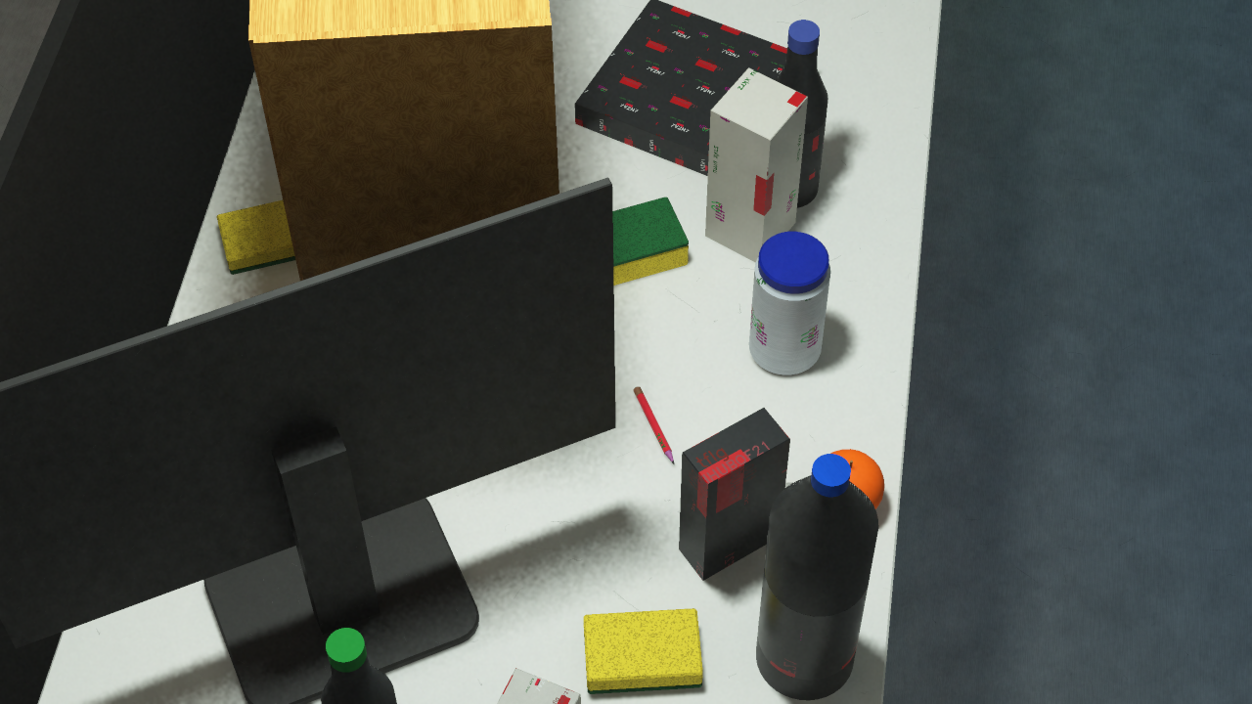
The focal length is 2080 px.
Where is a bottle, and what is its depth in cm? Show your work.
Pixel: (815, 582)
Edges: (764, 567), (868, 586)
Apparent size = √((868 - 764)² + (586 - 567)²) = 106 px
Actual size ≈ 8.6 cm
Distance from the camera = focal length × actual size / apparent size = 2080 × 8.6 / 106 = 168.8 cm
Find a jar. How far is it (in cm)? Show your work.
Pixel: (789, 302)
Edges: (752, 298), (825, 307)
Apparent size = √((825 - 752)² + (307 - 298)²) = 74 px
Actual size ≈ 6.9 cm
Distance from the camera = focal length × actual size / apparent size = 2080 × 6.9 / 74 = 193.9 cm
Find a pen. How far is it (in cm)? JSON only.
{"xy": [653, 423], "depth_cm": 200.3}
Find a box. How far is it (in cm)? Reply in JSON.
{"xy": [671, 82], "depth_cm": 222.6}
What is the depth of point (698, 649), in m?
1.84
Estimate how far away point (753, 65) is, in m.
2.24
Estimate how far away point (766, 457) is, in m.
1.80
